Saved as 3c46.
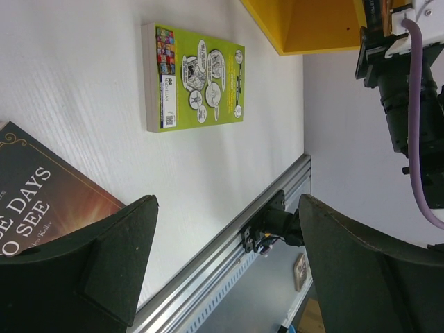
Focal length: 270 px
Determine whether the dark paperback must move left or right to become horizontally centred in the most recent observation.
right

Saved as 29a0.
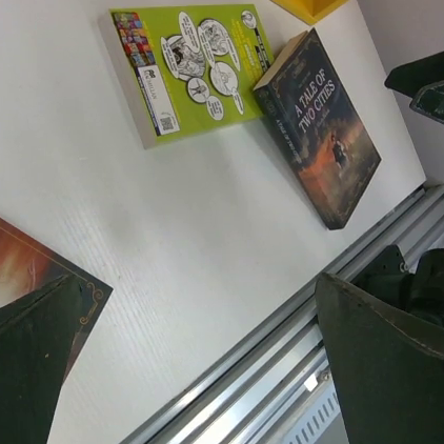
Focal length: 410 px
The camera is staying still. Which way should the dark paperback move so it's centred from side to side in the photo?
left

